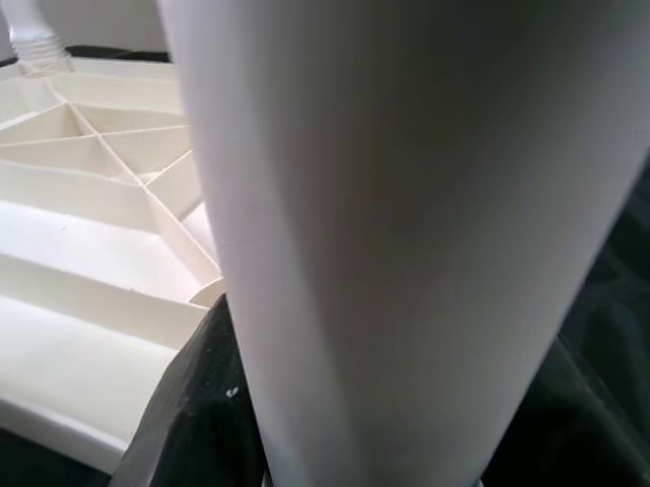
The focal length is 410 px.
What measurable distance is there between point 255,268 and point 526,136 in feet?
0.117

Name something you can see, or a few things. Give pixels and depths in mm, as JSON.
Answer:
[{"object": "leg", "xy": [407, 233], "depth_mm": 47}]

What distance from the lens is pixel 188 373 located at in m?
0.061

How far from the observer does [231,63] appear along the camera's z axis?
0.043 meters

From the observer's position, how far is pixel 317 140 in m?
0.044

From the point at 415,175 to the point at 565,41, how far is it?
0.060 ft

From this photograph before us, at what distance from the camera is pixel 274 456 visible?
0.061 meters

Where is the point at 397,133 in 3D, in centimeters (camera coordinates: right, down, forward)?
(0.7, -1.1, 4.2)

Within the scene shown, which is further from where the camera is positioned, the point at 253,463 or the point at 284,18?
the point at 253,463

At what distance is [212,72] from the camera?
0.044 meters

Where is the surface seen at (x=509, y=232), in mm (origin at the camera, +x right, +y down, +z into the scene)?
(22, -1, 48)

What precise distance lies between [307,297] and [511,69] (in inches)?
1.36

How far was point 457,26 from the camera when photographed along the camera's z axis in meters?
0.037

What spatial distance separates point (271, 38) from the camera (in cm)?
4.0

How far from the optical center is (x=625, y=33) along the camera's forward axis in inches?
1.55

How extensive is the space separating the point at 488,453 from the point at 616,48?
0.054m

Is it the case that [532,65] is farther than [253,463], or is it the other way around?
[253,463]
